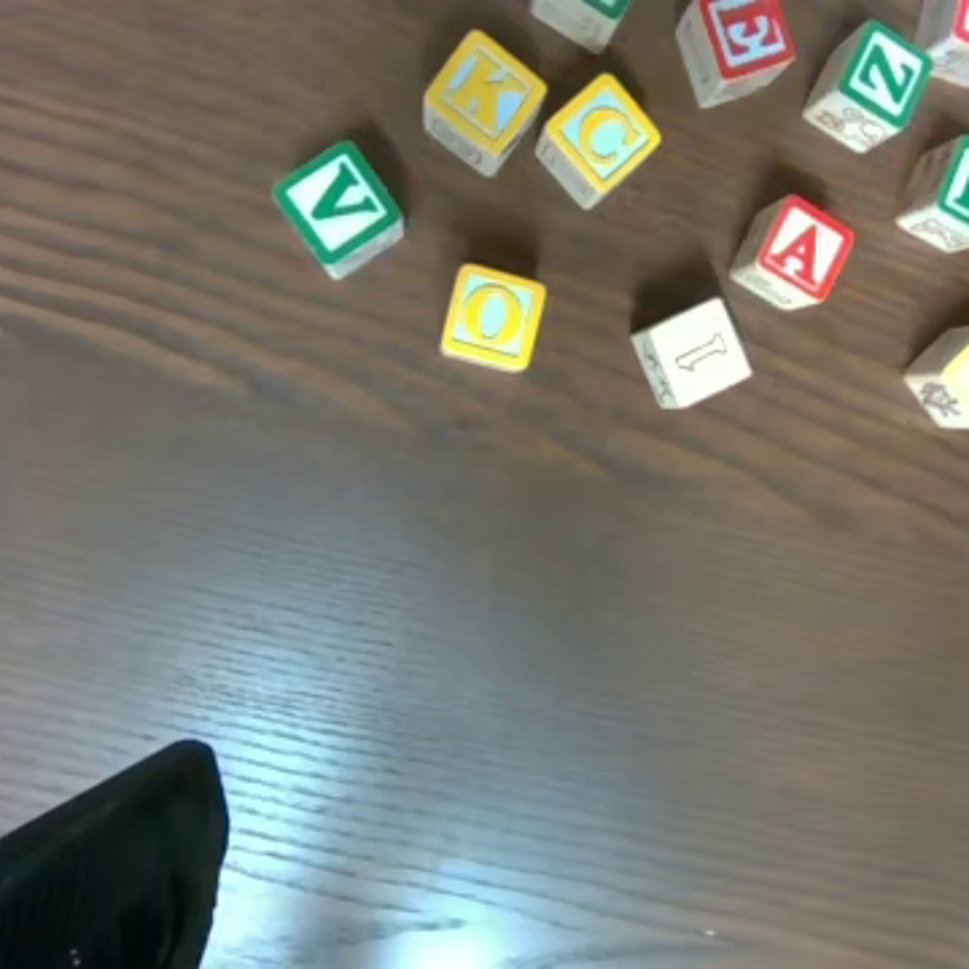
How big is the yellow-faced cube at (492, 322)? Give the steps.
Physical span ≈ 3.1 cm
Opposite edges: (481, 365), (505, 274)
Span in the image = √((505 − 481)² + (365 − 274)²) = 94 px
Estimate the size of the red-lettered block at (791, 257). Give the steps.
Physical span ≈ 3.7 cm
Opposite edges: (766, 300), (820, 210)
Span in the image = √((820 − 766)² + (300 − 210)²) = 105 px
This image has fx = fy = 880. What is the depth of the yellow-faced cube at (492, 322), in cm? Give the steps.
Distance = focal length × physical span ÷ span in the image = 880 × 3.1 ÷ 94 = 29.0 cm
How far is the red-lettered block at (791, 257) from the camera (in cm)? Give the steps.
Distance = focal length × physical span ÷ span in the image = 880 × 3.7 ÷ 105 = 31.0 cm
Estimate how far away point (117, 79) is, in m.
0.288
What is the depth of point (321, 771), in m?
0.322
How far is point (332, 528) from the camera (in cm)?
31.5
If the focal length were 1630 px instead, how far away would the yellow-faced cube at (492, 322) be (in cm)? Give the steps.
Distance = focal length × physical span ÷ span in the image = 1630 × 3.1 ÷ 94 = 53.8 cm
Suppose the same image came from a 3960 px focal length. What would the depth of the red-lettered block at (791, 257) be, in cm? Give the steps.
Distance = focal length × physical span ÷ span in the image = 3960 × 3.7 ÷ 105 = 139.5 cm
